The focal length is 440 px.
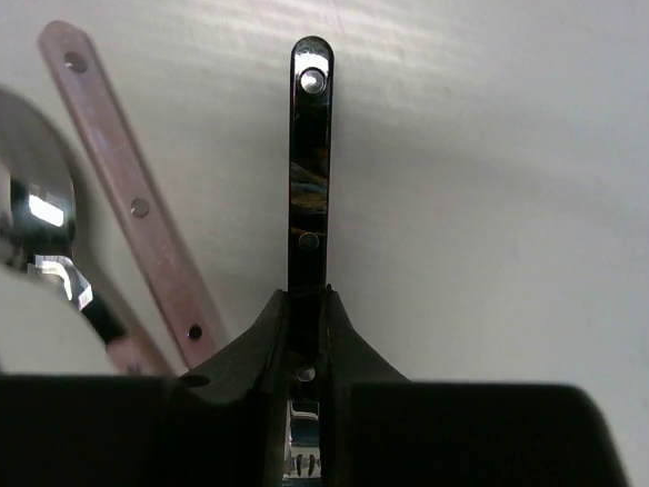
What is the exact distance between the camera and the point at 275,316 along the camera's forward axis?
11.7 centimetres

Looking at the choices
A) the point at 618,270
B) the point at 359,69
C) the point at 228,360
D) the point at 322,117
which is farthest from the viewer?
the point at 618,270

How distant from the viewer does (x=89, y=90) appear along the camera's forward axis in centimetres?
13.8

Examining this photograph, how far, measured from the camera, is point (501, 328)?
0.561 feet

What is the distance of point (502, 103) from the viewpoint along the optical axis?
0.144 metres

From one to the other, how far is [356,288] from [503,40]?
0.317 ft

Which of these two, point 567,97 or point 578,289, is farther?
point 578,289

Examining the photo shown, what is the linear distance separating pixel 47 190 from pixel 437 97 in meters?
0.132

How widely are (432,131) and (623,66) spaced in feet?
0.214

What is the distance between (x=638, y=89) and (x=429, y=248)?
0.086 metres

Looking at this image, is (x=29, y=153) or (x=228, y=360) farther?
(x=29, y=153)

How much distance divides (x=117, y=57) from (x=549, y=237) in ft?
0.525

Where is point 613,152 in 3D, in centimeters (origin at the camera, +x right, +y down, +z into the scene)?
(10.1, -3.2, 15.0)

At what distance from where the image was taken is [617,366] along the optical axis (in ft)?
0.584

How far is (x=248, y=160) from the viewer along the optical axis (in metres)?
0.148

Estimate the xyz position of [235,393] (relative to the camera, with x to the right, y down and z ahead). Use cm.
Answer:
(-1.4, 2.3, 6.6)

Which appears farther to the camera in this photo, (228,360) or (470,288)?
(470,288)

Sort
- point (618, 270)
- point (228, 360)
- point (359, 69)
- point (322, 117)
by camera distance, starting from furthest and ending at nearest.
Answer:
point (618, 270)
point (359, 69)
point (322, 117)
point (228, 360)

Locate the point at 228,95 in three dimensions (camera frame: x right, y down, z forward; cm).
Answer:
(-3.1, -4.8, 14.1)

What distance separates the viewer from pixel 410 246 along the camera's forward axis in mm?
159

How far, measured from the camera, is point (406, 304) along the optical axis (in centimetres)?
16.6

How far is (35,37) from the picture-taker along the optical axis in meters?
0.135

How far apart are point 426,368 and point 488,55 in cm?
11.8
